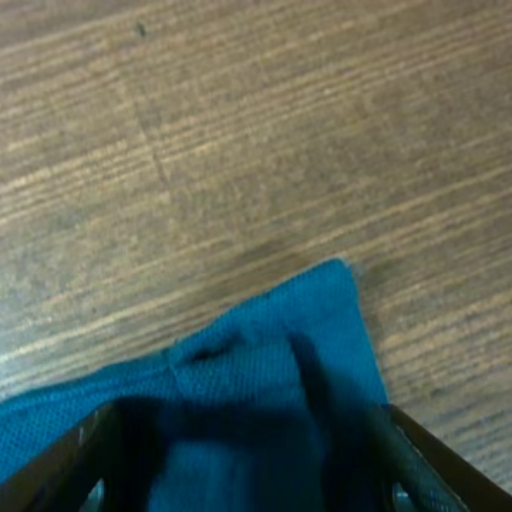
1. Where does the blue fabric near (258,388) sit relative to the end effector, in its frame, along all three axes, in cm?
The displacement from the fingertips to the blue fabric in the end-effector frame is 0.1 centimeters to the right, 0.1 centimeters up and 1.0 centimeters forward.
